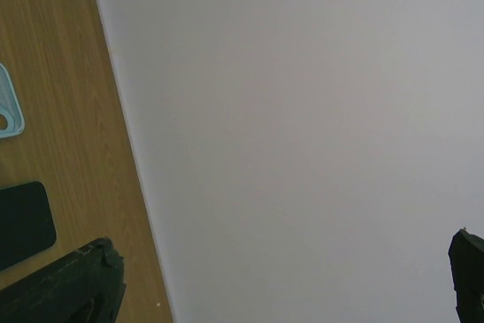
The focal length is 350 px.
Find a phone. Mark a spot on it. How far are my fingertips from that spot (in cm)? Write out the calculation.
Where the fingertips would meet: pixel (286, 255), depth: about 9.6 cm
Phone: pixel (28, 233), depth: about 33.1 cm
Forward = object depth - fingertip depth = 33.1 - 9.6 = 23.5 cm
Right of the fingertips: about -24.8 cm
Down from the fingertips: about 6.0 cm
Straight-line distance = sqrt(forward^2 + right^2 + down^2) = sqrt(23.5^2 + (-24.8)^2 + 6.0^2) = 34.7 cm
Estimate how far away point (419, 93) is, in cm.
50.7
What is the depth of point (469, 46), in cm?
48.8
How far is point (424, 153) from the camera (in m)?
0.52
